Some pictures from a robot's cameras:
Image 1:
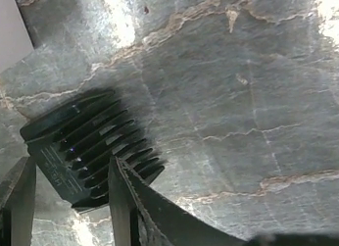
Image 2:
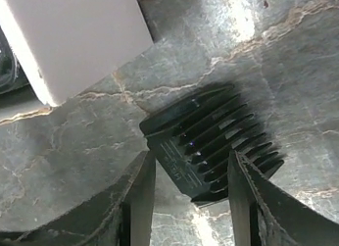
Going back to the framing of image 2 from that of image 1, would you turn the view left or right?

Left.

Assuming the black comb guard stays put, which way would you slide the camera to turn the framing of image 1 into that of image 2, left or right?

Left.

